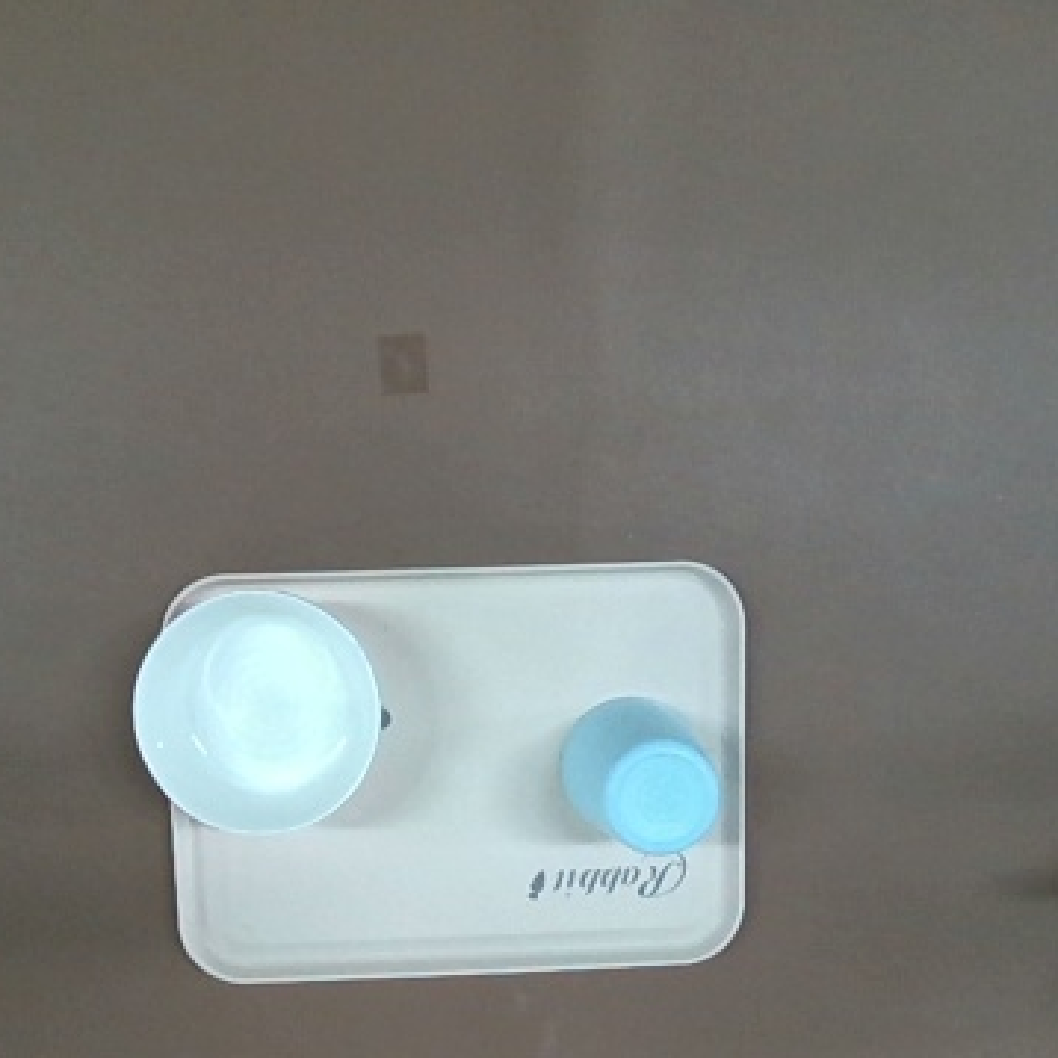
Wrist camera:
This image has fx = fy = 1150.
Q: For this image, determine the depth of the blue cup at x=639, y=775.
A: Approximately 20.8 in
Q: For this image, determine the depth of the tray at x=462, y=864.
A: Approximately 24.4 in
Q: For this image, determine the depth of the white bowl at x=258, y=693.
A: Approximately 23.0 in
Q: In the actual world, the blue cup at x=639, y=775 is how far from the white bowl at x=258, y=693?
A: Approximately 7.7 in
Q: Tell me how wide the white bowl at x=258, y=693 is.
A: Approximately 4.7 in
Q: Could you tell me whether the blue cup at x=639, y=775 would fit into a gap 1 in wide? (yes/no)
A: No
